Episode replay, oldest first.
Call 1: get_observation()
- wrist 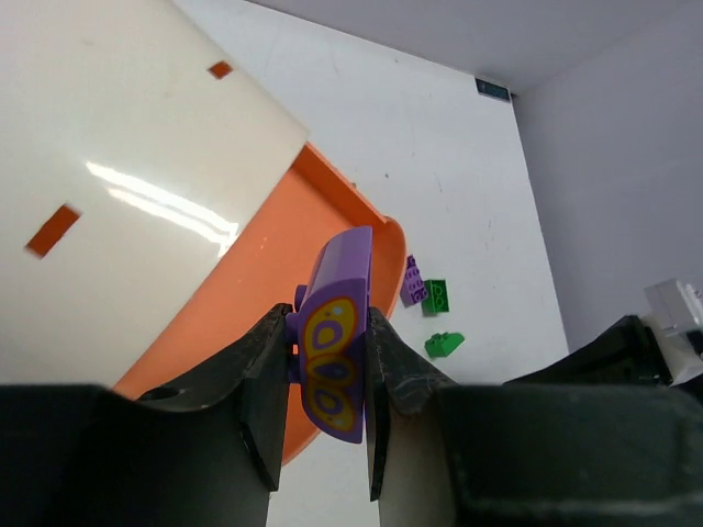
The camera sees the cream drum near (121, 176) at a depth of 17.2 cm.
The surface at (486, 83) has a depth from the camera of 82.7 cm.
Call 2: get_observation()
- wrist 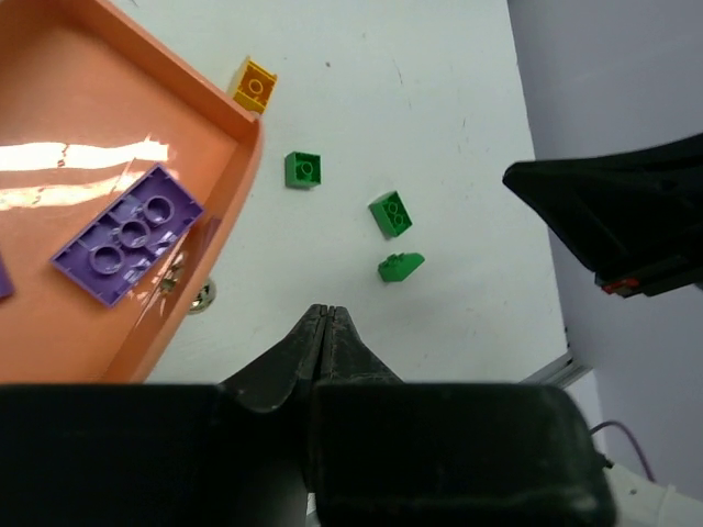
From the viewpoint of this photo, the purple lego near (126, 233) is 19.8 cm away.
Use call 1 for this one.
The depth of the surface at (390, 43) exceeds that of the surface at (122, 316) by 49.5 cm.
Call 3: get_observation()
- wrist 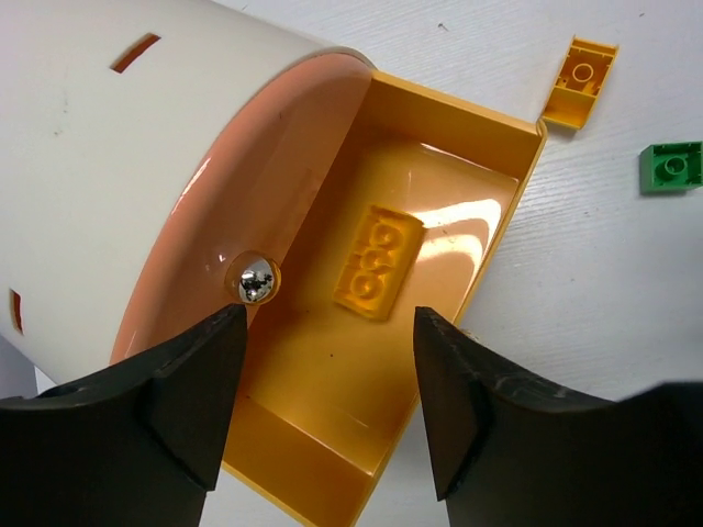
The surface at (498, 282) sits 35.2 cm from the camera.
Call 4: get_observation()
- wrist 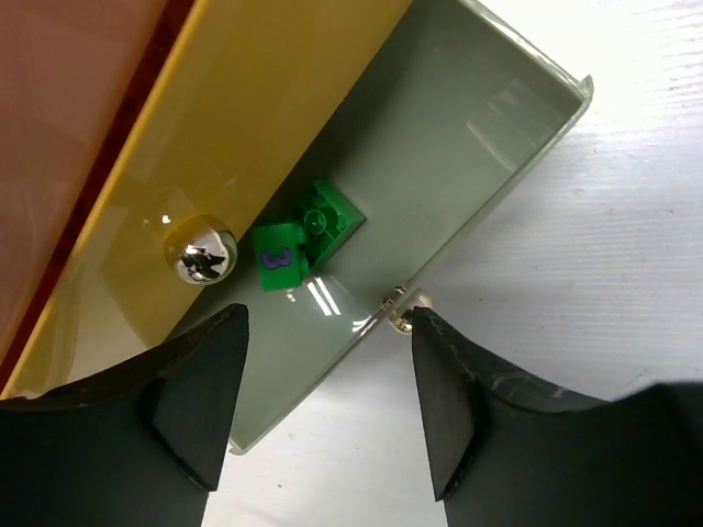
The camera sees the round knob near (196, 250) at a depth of 13.3 cm.
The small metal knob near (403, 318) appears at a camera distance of 19.9 cm.
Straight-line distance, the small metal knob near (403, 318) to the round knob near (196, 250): 10.3 cm.
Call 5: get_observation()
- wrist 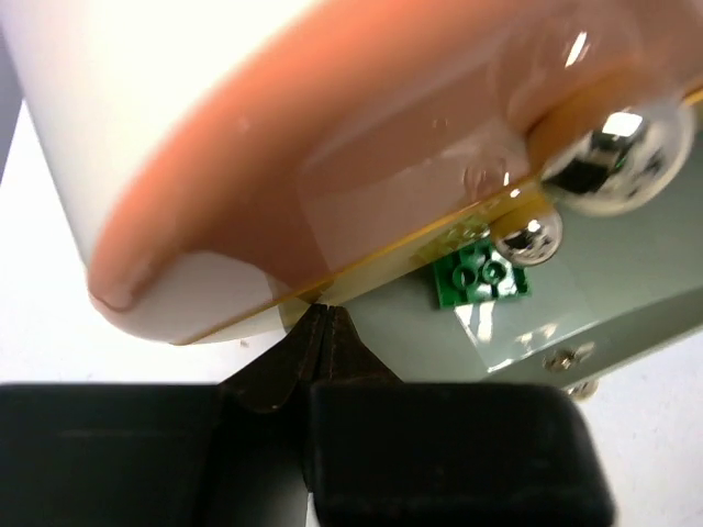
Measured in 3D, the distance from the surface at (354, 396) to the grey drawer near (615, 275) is 25.8 cm.
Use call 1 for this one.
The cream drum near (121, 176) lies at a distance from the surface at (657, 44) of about 90.3 cm.
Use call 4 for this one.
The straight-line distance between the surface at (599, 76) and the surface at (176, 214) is 20.0 cm.
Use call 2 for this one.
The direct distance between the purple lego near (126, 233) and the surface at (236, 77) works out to 26.4 cm.
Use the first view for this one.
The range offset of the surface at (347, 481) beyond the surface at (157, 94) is 30.3 cm.
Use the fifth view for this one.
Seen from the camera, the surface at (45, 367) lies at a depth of 34.2 cm.
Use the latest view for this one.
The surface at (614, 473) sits 25.2 cm from the camera.
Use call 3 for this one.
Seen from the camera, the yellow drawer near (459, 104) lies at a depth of 19.8 cm.
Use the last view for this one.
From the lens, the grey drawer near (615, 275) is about 24.1 cm away.
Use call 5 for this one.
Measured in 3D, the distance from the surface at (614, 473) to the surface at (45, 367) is 41.1 cm.
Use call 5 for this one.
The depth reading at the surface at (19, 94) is 37.3 cm.
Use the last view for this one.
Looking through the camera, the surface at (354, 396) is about 3.4 cm away.
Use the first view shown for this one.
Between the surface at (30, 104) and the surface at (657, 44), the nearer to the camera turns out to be the surface at (30, 104).
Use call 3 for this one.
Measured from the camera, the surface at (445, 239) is 26.4 cm away.
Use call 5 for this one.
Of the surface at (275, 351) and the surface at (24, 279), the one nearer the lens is the surface at (275, 351).
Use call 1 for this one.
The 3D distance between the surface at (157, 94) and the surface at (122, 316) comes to 9.7 cm.
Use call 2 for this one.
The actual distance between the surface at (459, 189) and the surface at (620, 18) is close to 36.3 cm.
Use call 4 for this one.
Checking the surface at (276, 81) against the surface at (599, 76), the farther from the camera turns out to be the surface at (599, 76).
